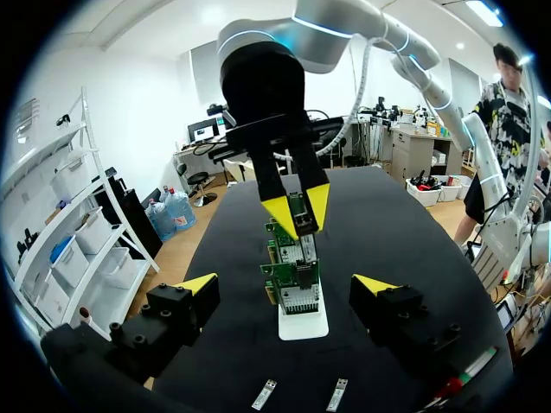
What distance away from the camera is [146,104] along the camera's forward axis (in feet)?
5.788

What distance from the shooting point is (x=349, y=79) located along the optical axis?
7.426 ft

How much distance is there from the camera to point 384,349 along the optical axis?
17.5 cm

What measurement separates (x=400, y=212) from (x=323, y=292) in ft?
1.124

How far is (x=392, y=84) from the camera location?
2107mm

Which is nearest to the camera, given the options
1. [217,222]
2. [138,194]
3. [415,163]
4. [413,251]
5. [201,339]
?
[201,339]

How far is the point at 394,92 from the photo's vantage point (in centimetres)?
217.3

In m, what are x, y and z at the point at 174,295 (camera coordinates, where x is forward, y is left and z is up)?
(0.065, 0.046, -0.039)

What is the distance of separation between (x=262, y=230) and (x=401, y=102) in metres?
3.406

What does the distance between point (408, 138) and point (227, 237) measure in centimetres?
193.8

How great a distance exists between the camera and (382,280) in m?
0.285

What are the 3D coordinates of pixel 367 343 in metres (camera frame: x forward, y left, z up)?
(0.195, -0.139, -0.212)

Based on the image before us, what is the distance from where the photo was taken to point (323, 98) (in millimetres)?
2497

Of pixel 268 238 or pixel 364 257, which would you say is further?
pixel 268 238

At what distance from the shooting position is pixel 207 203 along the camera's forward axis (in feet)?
7.829

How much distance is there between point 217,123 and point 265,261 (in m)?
2.958

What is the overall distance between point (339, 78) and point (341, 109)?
559 millimetres

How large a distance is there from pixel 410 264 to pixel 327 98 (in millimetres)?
2942

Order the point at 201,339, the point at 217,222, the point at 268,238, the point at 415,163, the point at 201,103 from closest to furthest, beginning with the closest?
the point at 201,339 < the point at 268,238 < the point at 217,222 < the point at 415,163 < the point at 201,103

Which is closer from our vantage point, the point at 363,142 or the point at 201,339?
the point at 201,339

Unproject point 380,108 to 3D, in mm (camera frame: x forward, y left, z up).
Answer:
(1824, -1337, 1289)

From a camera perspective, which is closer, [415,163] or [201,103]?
[415,163]

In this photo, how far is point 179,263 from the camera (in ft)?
4.797
